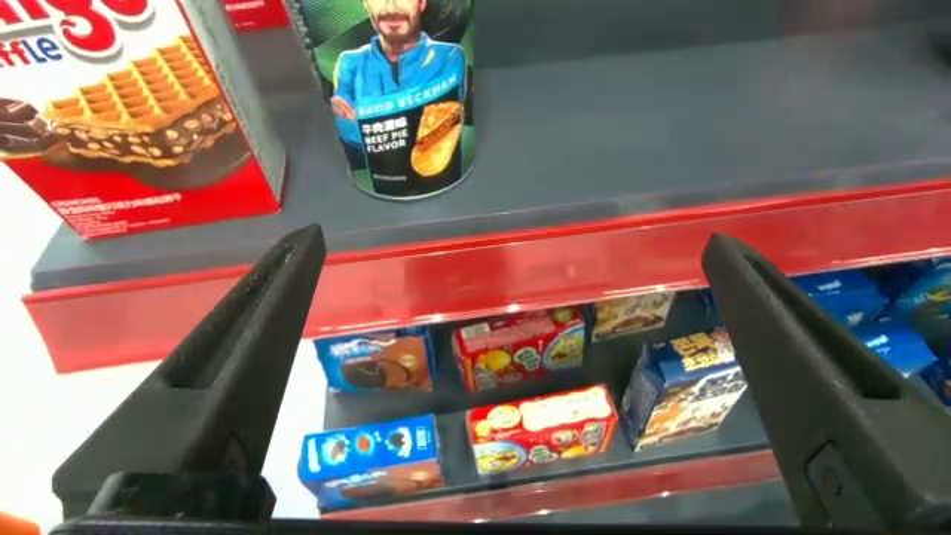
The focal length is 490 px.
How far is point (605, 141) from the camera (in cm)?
24.6
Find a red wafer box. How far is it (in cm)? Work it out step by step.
Position in the image: (543, 430)
Edge pixels: (472, 443), (615, 415)
Size in pixels = sqrt((615 - 472)^2 + (443 - 415)^2) = 146 px
True size ≈ 14.9 cm
Depth = focal length * true size / size in pixels = 490 * 14.9 / 146 = 50.0 cm
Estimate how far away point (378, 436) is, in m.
0.50
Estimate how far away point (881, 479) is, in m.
0.07
